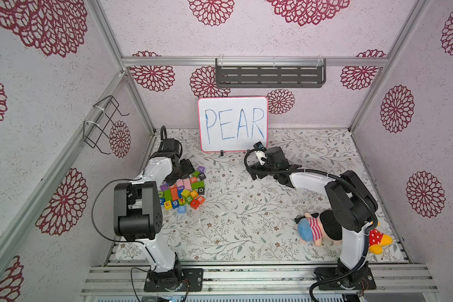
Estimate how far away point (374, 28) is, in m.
0.86
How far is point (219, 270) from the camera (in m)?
0.79
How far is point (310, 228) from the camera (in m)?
0.81
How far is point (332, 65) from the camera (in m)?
0.98
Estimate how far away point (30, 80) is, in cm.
55.5
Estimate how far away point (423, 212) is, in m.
0.80
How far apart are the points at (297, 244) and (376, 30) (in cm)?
92.3
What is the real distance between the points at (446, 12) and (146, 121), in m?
1.35
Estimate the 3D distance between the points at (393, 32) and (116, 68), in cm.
118.5
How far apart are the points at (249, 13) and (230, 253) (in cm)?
92.7
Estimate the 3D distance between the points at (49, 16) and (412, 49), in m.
1.26
